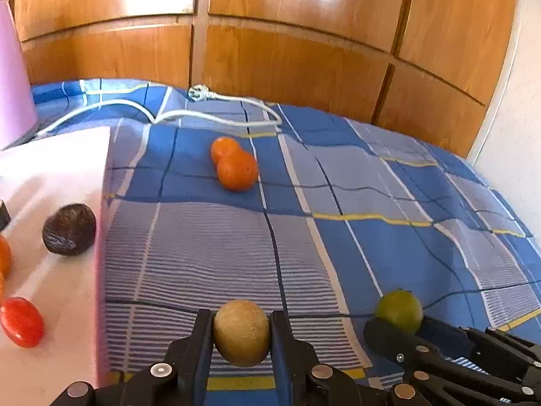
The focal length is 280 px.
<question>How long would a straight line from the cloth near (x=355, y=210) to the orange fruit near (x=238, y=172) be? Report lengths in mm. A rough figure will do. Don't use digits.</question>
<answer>One hundred twenty-five millimetres</answer>
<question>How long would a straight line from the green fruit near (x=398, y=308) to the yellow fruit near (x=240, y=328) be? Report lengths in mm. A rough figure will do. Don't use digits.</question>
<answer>One hundred two millimetres</answer>
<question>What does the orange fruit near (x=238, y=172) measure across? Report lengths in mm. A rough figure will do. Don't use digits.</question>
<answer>Thirty-nine millimetres</answer>
